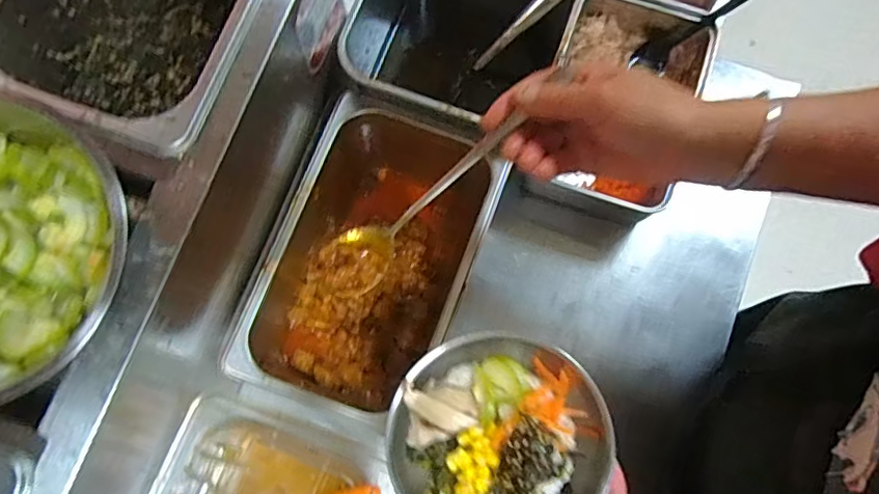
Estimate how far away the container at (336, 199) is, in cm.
52.2
